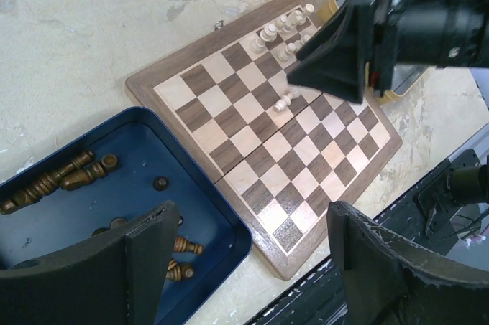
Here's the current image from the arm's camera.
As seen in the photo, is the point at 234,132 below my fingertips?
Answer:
No.
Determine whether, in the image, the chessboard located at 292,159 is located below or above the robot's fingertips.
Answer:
Above.
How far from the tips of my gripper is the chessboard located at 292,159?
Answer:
Approx. 24.5 cm.
